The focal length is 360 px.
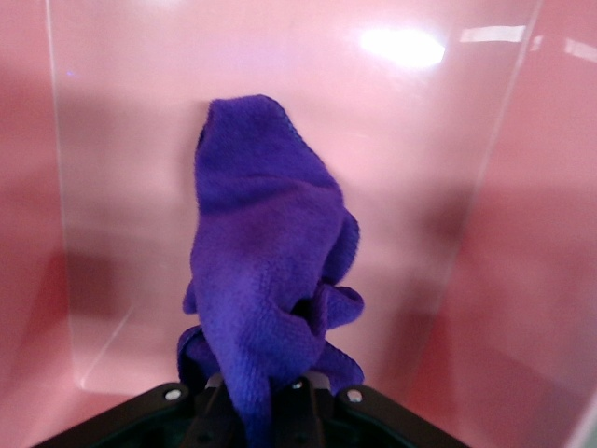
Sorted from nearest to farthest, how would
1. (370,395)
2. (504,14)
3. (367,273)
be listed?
(370,395) < (504,14) < (367,273)

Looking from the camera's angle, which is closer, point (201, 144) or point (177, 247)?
point (201, 144)

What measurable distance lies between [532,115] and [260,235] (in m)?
0.144

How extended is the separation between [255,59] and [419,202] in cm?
11.5

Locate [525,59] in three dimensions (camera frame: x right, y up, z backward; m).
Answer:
(0.112, 0.083, -0.178)

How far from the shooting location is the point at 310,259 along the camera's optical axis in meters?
0.134

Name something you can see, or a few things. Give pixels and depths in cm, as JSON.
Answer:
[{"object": "pink bin", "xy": [522, 279], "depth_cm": 16.9}]

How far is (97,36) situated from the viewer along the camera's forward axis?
6.25 inches

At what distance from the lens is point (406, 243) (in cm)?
21.3

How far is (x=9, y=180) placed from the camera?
14.5 centimetres

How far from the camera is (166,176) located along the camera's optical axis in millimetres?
185

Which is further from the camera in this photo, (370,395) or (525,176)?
(525,176)

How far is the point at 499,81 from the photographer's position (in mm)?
182

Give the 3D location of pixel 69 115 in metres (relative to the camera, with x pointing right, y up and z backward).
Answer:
(-0.109, 0.052, -0.169)

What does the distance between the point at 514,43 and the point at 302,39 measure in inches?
4.13

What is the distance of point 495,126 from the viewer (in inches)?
7.52

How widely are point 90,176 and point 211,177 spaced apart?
6.8 cm

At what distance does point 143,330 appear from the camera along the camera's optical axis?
0.709ft
